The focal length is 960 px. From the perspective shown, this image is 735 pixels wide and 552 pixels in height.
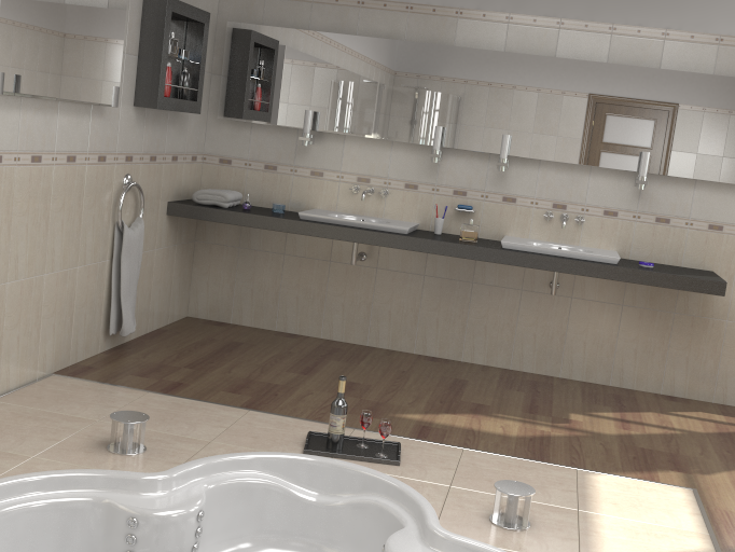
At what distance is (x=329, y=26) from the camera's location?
5.86 meters

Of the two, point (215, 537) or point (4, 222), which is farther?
point (4, 222)

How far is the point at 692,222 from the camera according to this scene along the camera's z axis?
5.57 meters

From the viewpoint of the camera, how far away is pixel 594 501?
380cm

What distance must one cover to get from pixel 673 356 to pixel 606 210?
3.14 feet

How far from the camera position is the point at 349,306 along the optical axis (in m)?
6.05

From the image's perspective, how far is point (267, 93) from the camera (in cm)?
591

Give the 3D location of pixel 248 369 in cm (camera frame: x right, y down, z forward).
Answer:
(-64, 50, 516)

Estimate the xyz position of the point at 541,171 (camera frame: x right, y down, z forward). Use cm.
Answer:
(105, -62, 571)

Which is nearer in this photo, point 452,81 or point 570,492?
point 570,492

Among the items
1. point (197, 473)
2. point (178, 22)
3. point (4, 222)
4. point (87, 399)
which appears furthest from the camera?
point (178, 22)

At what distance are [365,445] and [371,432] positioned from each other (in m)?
0.23

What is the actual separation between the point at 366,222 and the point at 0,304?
85.1 inches

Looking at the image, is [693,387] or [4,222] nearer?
[4,222]

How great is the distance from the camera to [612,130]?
18.1 feet

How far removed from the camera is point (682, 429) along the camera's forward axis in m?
5.00

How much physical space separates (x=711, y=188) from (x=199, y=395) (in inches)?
124

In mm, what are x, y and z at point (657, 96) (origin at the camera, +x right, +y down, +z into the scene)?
(1671, -1032, 5441)

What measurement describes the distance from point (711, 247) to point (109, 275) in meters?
3.42

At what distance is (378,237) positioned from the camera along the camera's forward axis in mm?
5452

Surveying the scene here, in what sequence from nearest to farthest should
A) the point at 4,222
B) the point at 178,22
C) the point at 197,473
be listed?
1. the point at 197,473
2. the point at 4,222
3. the point at 178,22

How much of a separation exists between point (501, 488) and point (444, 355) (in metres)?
2.54

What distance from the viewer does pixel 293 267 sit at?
6.10 metres
